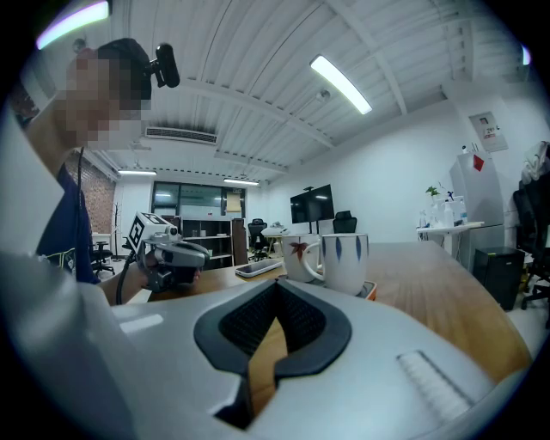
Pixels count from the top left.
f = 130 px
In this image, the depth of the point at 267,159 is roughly 3.82 metres.
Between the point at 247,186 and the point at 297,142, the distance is 2.82 metres.
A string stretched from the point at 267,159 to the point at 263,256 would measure 2.89 metres.
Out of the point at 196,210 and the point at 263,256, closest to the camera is the point at 263,256.
